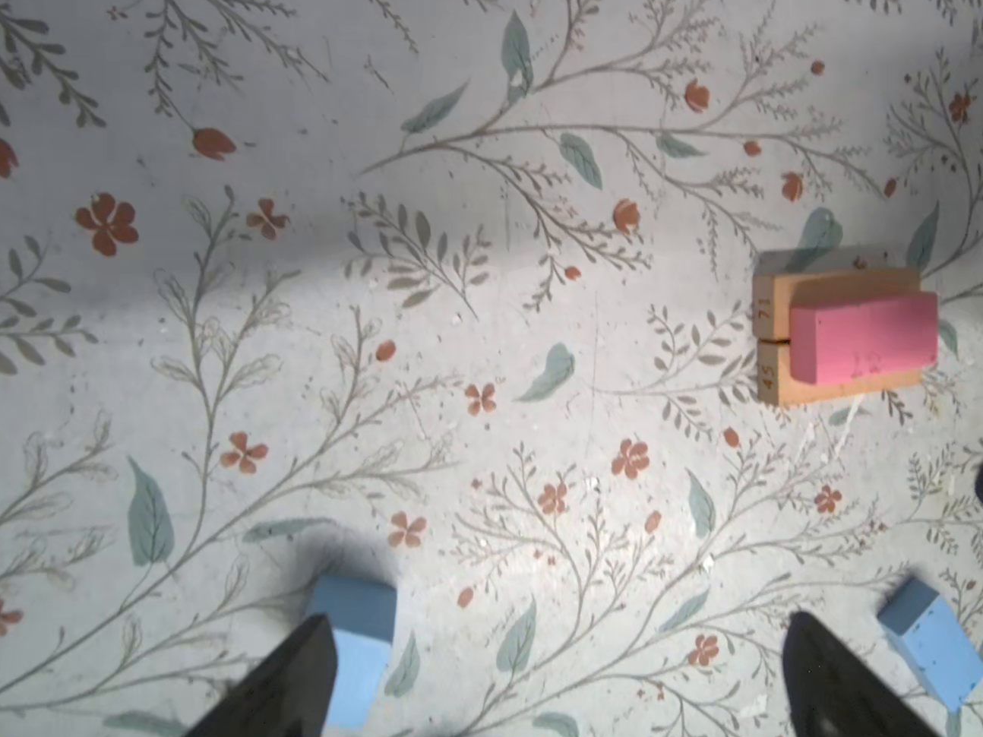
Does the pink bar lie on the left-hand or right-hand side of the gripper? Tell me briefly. The pink bar? right.
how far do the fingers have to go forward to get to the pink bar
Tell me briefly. 12.1 cm more.
